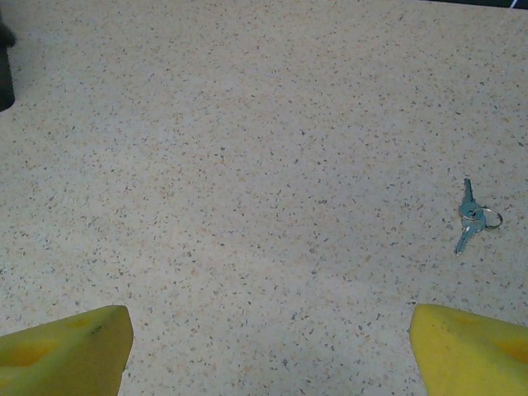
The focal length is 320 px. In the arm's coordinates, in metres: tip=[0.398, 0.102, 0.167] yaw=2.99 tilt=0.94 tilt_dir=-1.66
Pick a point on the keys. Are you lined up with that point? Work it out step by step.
Keys: pixel (471, 217)
Where the gripper would land, going straight down: (287, 350)
Error right in the picture ≈ 0.148 m
Error up in the picture ≈ 0.093 m
Picture right, in the arm's axes = (cos(yaw), sin(yaw)) = (cos(2.99), sin(2.99)) = (-0.989, 0.151)
Picture up, in the arm's axes = (-sin(yaw), cos(yaw)) = (-0.151, -0.989)
Move = error right × picture right + error up × picture up = 0.148 × (-0.989, 0.151) + 0.093 × (-0.151, -0.989) = (-0.160, -0.070) m
New position = tip + move = (0.398, 0.102) + (-0.160, -0.070) = (0.238, 0.032) m
Distance to move = √((-0.160)² + (-0.070)²) = 0.175 m
Lined up (within 0.02 m)? 0.175 ≥ 0.02, so no
